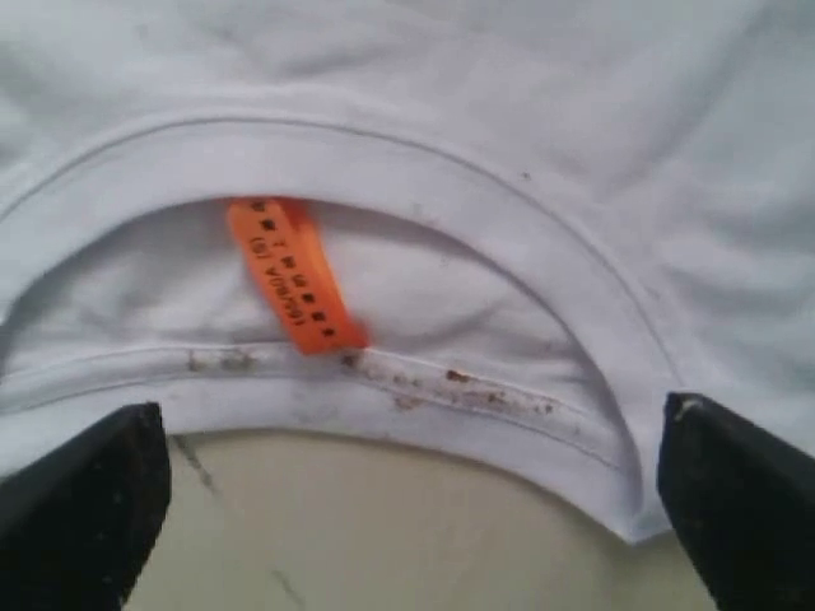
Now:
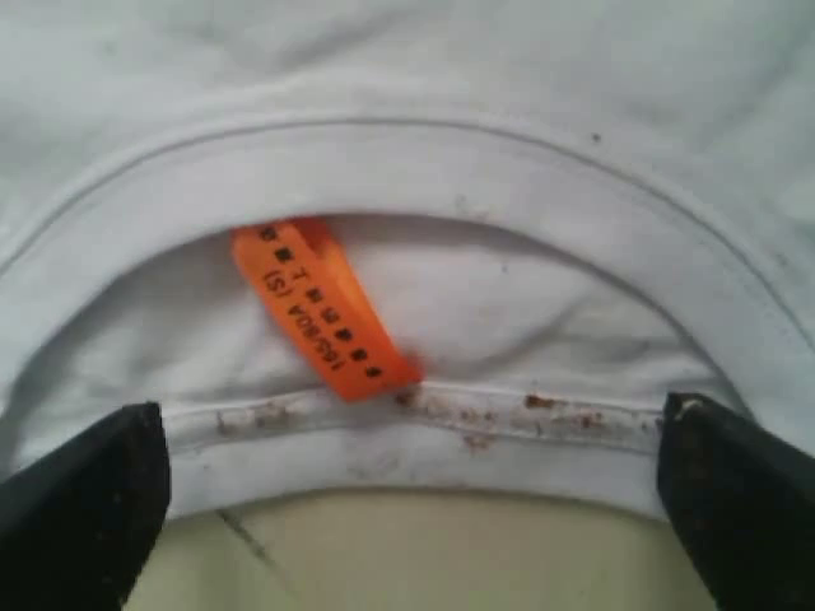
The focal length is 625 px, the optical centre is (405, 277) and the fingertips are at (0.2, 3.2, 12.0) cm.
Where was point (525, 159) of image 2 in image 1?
[470, 183]
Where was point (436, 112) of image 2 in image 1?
[406, 134]
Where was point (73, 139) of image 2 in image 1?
[103, 100]
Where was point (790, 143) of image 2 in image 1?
[669, 206]
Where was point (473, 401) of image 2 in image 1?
[404, 369]
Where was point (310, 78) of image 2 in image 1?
[307, 88]
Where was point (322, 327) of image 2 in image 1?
[292, 289]
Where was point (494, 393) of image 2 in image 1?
[422, 364]
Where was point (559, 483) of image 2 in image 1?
[465, 445]
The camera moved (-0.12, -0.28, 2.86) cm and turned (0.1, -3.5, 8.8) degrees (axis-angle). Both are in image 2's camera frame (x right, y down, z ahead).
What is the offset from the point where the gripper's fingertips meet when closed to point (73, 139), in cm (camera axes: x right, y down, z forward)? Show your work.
In image 1: (103, 100)
Lens distortion: small
Without the rotation = (103, 100) rotated by (-0.1, 3.5, -8.8) degrees = (126, 150)
Shift in x = 126 - 73 = 53 px
Pixels from centre = 126 - 405 = -279 px
Depth = (focal length * move right - pixels from centre * move ahead) / shift = (625 * (-0.12) - (-279) * 2.86) / 53 = (-75 - (-797.94)) / 53 = 722.94 / 53 = 13.6 cm
Right of the camera = (x - centre x) * depth / focal length = (73 - 405) * 13.6 / 625 = -7.2 cm
Down from the camera = (y - centre y) * depth / focal length = (139 - 277) * 13.6 / 625 = -3.0 cm
Offset = (right, down, depth) - fingertips = (-7.2, -3.0, 13.6) - (0.2, 3.2, 12.0) = (-7.4, -6.2, 1.6) cm
Between the fingers? no
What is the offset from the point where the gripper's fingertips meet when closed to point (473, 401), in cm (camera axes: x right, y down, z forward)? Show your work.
In image 1: (404, 369)
Lens distortion: small
Without the rotation = (404, 369) rotated by (-0.1, 3.5, -8.8) degrees = (456, 366)
Shift in y = 366 - 401 = -35 px
Pixels from centre = 366 - 277 = 89 px
Depth = (focal length * move down - pixels from centre * move ahead) / shift = (625 * (-0.28) - 89 * 2.86) / (-35) = (-175 - 254.54) / (-35) = -429.54 / (-35) = 12.3 cm
Right of the camera = (x - centre x) * depth / focal length = (473 - 405) * 12.3 / 625 = 1.3 cm
Down from the camera = (y - centre y) * depth / focal length = (401 - 277) * 12.3 / 625 = 2.4 cm
Offset = (right, down, depth) - fingertips = (1.3, 2.4, 12.3) - (0.2, 3.2, 12.0) = (1.1, -0.8, 0.3) cm
Between the fingers? maybe
